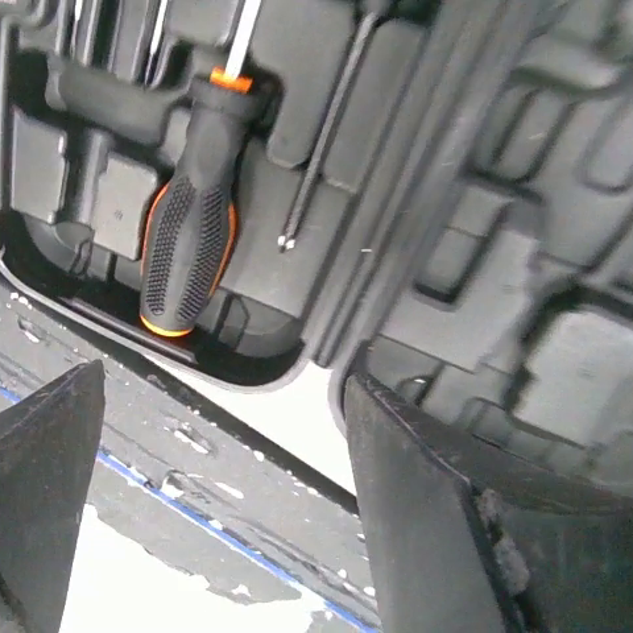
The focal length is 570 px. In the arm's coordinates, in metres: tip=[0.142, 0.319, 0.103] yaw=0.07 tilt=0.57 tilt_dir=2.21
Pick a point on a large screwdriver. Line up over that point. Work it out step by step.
Large screwdriver: at (194, 220)
Going straight down, the gripper lands at: (288, 290)
Offset right in the picture ≈ -0.031 m
Offset up in the picture ≈ 0.027 m
Picture right, in the arm's axes = (cos(yaw), sin(yaw)) = (cos(0.07), sin(0.07)) = (0.998, 0.070)
Picture up, in the arm's axes = (-sin(yaw), cos(yaw)) = (-0.070, 0.998)
Move = offset right × picture right + offset up × picture up = -0.031 × (0.998, 0.070) + 0.027 × (-0.070, 0.998) = (-0.033, 0.025) m
Target = tip + move = (0.142, 0.319) + (-0.033, 0.025) = (0.109, 0.344) m
Length of the move = √((-0.033)² + 0.025²) = 0.041 m
Lined up before the move (within 0.02 m)? 0.041 ≥ 0.02, so no
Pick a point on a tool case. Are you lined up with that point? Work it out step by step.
Tool case: at (536, 269)
Going straight down, the gripper lands at: (288, 290)
Offset right in the picture ≈ 0.080 m
Offset up in the picture ≈ 0.019 m
Picture right, in the arm's axes = (cos(yaw), sin(yaw)) = (cos(0.07), sin(0.07)) = (0.998, 0.070)
Picture up, in the arm's axes = (-sin(yaw), cos(yaw)) = (-0.070, 0.998)
Move = offset right × picture right + offset up × picture up = 0.080 × (0.998, 0.070) + 0.019 × (-0.070, 0.998) = (0.079, 0.025) m
Target = tip + move = (0.142, 0.319) + (0.079, 0.025) = (0.221, 0.344) m
Length of the move = √(0.079² + 0.025²) = 0.083 m
Lined up (within 0.02 m)? 0.083 ≥ 0.02, so no
